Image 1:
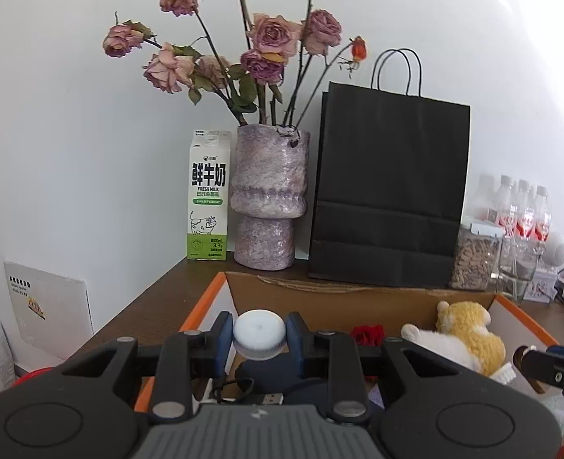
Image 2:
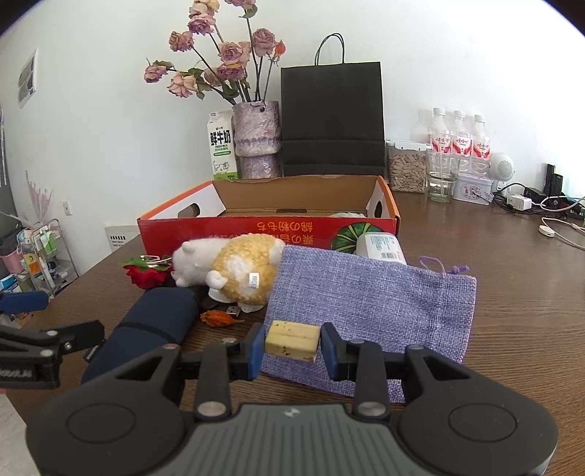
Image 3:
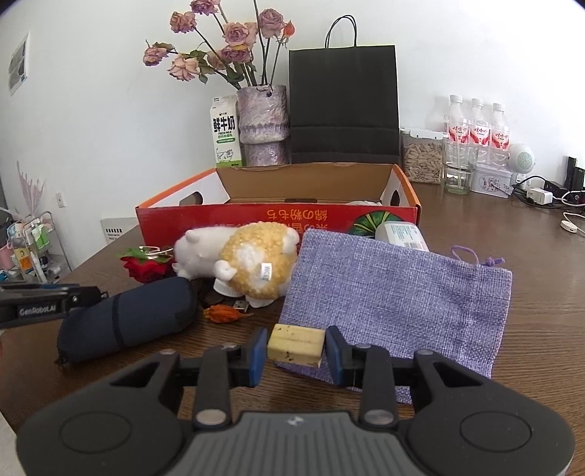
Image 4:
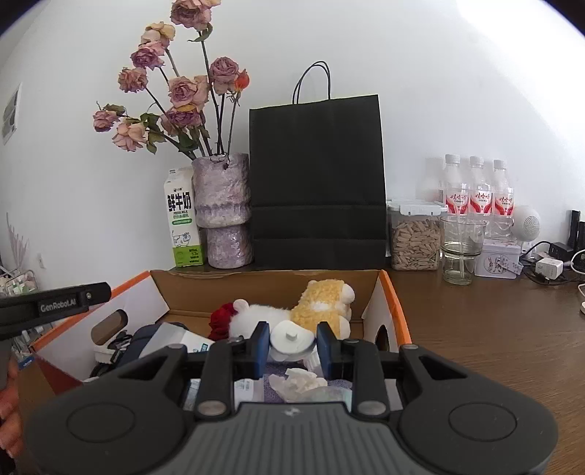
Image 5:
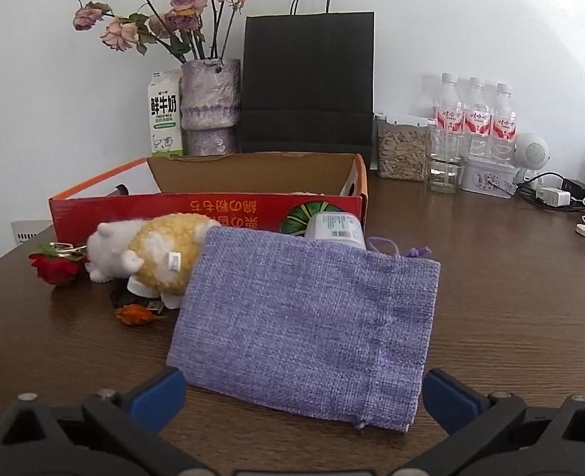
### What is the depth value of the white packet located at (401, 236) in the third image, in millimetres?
Approximately 211 mm.

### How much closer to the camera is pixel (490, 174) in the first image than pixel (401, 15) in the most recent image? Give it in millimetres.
99 mm.

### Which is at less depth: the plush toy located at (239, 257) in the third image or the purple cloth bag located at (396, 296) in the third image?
The purple cloth bag.

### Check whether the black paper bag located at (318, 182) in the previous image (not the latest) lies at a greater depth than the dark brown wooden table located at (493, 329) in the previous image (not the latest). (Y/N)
Y.

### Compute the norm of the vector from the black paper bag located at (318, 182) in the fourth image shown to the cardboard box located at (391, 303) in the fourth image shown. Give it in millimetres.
Approximately 315 mm.

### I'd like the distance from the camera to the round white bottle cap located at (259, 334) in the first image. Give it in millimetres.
Approximately 130 mm.

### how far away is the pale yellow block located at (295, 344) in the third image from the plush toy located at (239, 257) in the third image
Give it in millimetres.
Approximately 87 mm.

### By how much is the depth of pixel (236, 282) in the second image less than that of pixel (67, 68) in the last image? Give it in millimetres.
637 mm.

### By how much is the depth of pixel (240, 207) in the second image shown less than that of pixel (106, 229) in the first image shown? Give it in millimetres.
137 mm.

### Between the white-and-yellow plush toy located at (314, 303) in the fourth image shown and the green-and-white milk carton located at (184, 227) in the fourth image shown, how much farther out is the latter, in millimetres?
Approximately 334 mm.

